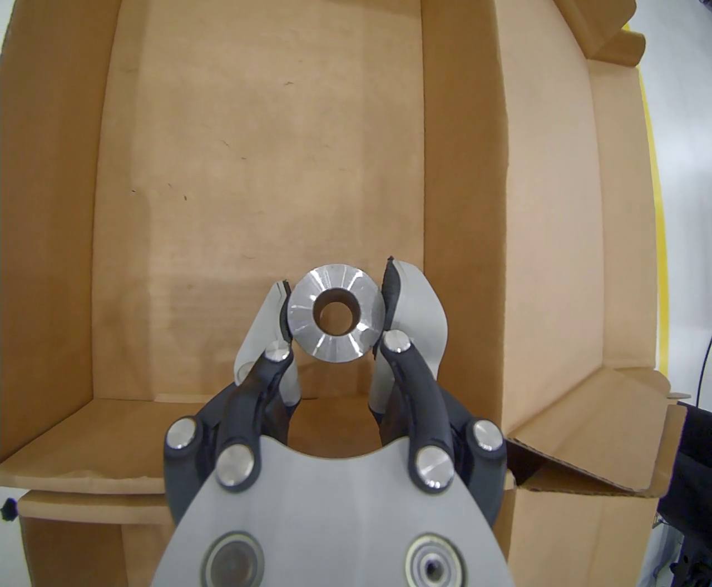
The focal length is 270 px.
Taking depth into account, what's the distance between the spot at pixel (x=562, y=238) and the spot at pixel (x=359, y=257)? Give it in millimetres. 130 mm
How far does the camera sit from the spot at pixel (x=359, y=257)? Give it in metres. 0.175 m
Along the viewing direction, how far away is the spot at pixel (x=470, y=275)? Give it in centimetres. 14.1 cm
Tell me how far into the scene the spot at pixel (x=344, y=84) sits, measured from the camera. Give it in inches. 6.8 in
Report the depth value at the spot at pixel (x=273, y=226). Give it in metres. 0.166 m
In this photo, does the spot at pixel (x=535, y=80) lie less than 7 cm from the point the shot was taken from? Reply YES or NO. NO
